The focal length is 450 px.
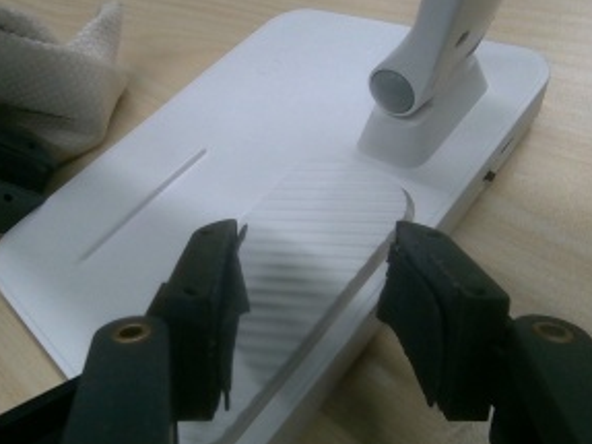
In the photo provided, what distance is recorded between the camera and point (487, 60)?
15.7 centimetres

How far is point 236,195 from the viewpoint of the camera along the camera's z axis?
14.3 centimetres

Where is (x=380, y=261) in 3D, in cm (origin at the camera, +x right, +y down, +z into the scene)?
(2.1, 1.0, 11.6)

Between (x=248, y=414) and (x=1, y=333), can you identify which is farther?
(x=1, y=333)

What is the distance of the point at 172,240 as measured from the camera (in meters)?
0.136

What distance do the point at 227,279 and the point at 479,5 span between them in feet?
0.264

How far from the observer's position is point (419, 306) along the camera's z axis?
8.1 centimetres

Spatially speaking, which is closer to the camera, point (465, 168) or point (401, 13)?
point (465, 168)

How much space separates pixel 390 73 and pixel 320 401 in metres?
0.083

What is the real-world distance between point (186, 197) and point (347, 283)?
0.065 metres

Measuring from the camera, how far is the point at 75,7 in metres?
0.286

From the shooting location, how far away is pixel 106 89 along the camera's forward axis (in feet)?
0.621

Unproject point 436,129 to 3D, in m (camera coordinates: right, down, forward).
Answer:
(0.040, -0.027, 0.131)

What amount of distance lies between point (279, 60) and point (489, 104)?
85mm

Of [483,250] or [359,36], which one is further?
[359,36]

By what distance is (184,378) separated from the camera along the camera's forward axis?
0.070 m

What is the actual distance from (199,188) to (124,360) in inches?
3.70

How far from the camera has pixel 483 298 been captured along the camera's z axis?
0.069m

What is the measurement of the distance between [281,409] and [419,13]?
91 millimetres

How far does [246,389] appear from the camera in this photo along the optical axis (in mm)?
99

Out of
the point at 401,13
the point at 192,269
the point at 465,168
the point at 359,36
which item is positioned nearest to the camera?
the point at 192,269

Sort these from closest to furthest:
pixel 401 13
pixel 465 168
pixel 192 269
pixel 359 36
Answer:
pixel 192 269, pixel 465 168, pixel 359 36, pixel 401 13

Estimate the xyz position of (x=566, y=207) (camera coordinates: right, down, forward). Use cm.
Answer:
(8.0, -0.4, 13.6)
